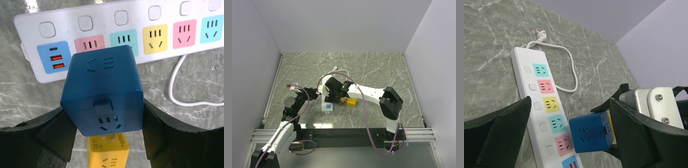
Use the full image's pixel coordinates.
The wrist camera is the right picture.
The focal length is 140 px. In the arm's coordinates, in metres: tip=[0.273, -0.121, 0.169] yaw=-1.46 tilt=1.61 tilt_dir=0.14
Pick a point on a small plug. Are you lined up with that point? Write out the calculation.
Small plug: at (539, 34)
Spot straight below the gripper: (517, 141)
Offset right in the image ~ -0.037 m, ignoring height (the point only appears right of the landing spot because of the viewpoint)
Offset up in the image ~ 0.294 m
Image right, in the arm's axes = (cos(yaw), sin(yaw)) = (cos(-1.46), sin(-1.46)) = (0.111, -0.994)
Image up, in the arm's axes = (-sin(yaw), cos(yaw)) = (0.994, 0.111)
Move = offset right * image right + offset up * image up = -0.037 * (0.111, -0.994) + 0.294 * (0.994, 0.111) = (0.288, 0.069) m
Goal = tip + move = (0.273, -0.121) + (0.288, 0.069) = (0.561, -0.052) m
Distance to move = sqrt(0.288**2 + 0.069**2) = 0.296 m
Lined up (within 0.02 m)? 0.296 >= 0.02, so no
